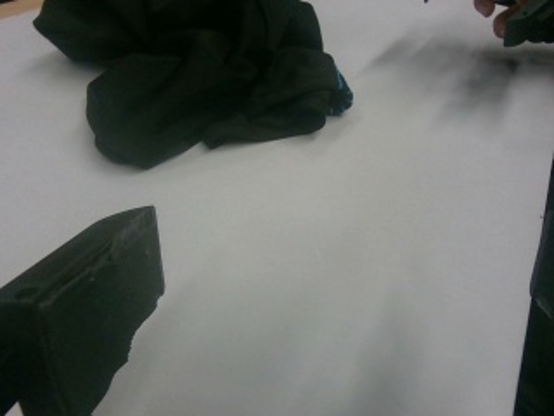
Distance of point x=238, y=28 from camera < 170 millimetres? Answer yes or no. no
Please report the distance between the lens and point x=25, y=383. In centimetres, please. 6.1
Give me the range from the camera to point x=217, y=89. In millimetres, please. 239
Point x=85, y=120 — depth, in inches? 10.6
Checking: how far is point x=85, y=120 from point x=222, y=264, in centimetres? 15.8
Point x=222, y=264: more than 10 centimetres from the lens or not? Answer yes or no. yes
